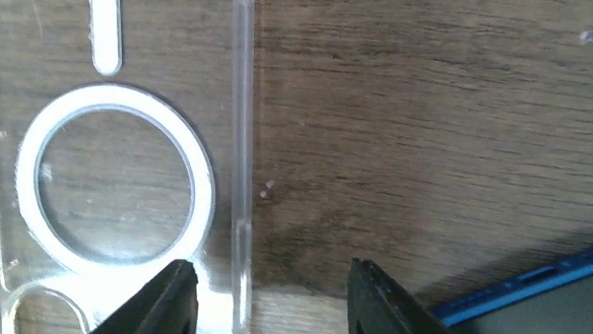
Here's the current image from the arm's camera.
Where should a robot be, left or right of the case at pixel (100, 13), to push it away from the side edge of the picture it's nearest? -> left
Hit the case at pixel (100, 13) from its left side, as seen in the image: would it move toward the picture's middle? -> yes
